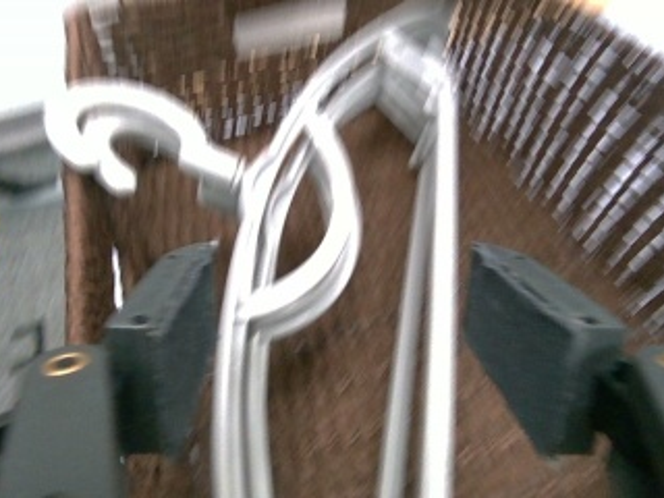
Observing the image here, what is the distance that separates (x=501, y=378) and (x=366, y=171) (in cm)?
24.9

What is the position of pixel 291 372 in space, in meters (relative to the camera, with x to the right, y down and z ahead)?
(-0.022, 0.066, 0.240)

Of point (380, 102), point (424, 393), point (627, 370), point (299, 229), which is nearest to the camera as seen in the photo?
point (627, 370)

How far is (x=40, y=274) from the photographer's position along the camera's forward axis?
987 mm

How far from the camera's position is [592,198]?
0.869 ft

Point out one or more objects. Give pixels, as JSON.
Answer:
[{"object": "hangers", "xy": [289, 270]}]

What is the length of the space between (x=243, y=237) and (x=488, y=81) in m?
0.213

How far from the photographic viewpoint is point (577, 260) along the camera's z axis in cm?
28.1

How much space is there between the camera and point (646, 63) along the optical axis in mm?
217

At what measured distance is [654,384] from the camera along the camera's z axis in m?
0.065

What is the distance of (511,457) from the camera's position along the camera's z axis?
0.710 ft

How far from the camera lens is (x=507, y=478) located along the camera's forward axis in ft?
0.693

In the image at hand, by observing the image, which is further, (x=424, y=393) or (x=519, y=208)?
(x=519, y=208)

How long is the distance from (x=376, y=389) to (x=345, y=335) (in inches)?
1.34

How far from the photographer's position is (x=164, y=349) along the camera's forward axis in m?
0.069

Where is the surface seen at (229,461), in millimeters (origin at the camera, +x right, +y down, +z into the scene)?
(-41, 85, 177)

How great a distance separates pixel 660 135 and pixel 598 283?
89 millimetres

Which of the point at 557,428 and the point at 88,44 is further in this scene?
the point at 88,44
